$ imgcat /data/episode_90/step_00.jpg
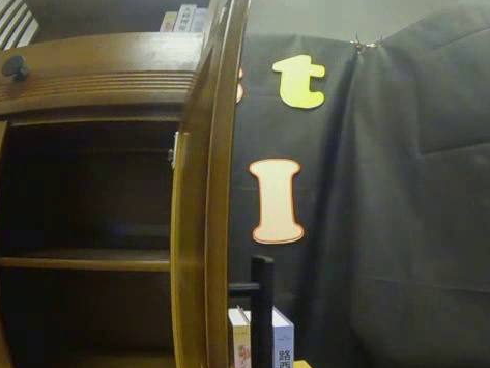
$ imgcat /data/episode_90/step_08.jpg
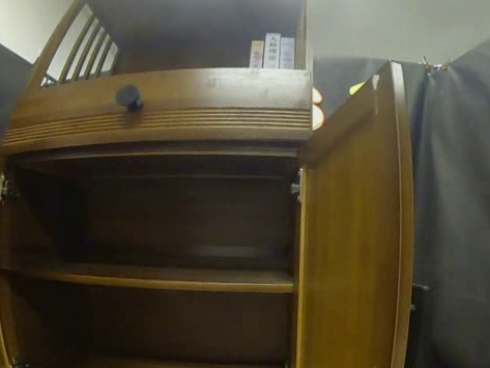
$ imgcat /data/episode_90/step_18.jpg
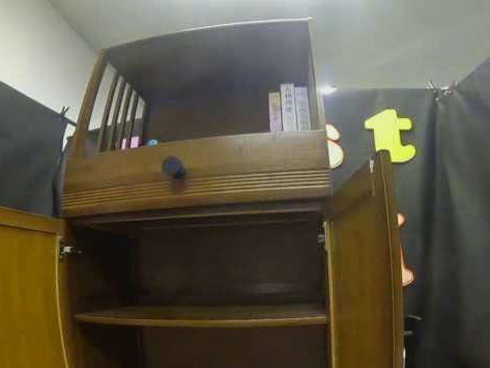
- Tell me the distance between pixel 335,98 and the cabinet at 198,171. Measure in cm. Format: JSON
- {"estimate_cm": 119.3}
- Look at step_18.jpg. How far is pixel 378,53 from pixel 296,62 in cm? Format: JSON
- {"estimate_cm": 102.0}
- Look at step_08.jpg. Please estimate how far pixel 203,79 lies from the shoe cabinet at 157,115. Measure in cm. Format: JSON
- {"estimate_cm": 10.1}
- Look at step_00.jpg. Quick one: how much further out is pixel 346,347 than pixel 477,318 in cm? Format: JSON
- {"estimate_cm": 39.3}
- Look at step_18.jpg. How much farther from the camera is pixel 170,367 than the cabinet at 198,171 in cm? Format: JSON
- {"estimate_cm": 18.6}
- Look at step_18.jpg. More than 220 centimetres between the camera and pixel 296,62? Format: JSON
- {"estimate": false}
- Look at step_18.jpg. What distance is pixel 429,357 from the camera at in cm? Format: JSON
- {"estimate_cm": 104.2}
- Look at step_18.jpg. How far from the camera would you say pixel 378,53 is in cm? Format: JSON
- {"estimate_cm": 163.6}
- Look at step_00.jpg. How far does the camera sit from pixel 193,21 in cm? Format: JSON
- {"estimate_cm": 76.0}
